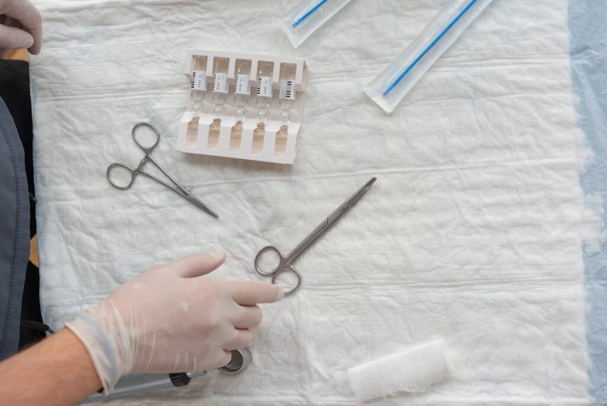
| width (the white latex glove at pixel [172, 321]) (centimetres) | 10.3 |
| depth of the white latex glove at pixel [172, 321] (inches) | 29.8 |
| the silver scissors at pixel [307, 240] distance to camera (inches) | 33.2 |
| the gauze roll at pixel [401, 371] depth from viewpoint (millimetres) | 817 |
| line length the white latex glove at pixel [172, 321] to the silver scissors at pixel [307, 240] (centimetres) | 17.2 |
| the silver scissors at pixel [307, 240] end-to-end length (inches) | 6.1 |
